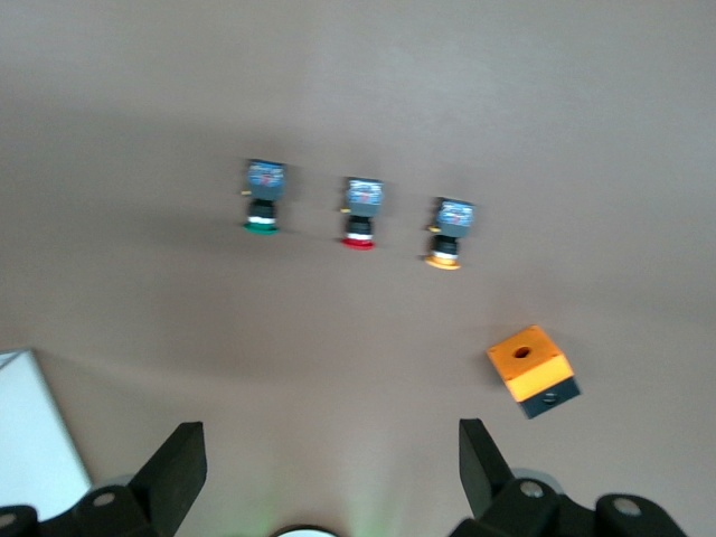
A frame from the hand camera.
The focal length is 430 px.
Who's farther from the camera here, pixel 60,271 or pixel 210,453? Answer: Pixel 210,453.
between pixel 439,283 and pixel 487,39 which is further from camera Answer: Pixel 439,283.
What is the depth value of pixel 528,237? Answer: 522 millimeters.
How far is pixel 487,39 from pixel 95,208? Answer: 470 millimeters.
